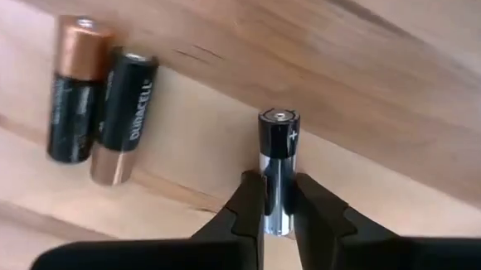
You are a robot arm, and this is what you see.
the silvery battery distance from lens ... 9.7 centimeters
width of the silvery battery ... 1.2 centimeters
